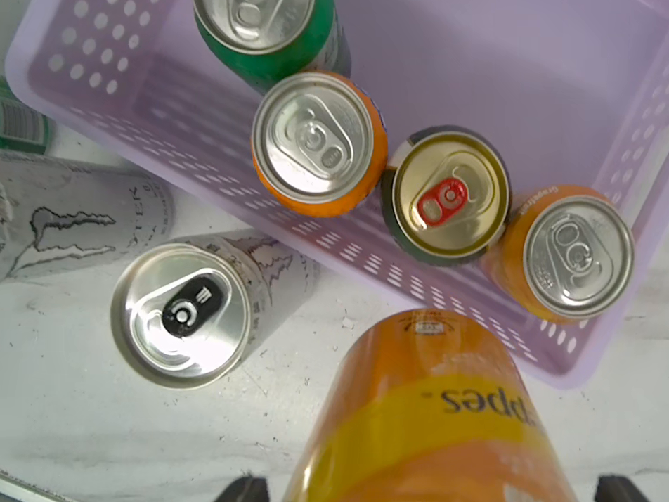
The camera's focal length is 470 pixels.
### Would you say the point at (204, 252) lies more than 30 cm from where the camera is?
Nope

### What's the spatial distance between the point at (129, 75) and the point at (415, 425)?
32.3 cm

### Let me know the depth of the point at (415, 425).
8.2 cm

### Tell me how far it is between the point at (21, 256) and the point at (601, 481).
23.6 cm

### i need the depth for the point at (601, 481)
8.0 cm

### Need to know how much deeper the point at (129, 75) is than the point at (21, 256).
10.7 cm

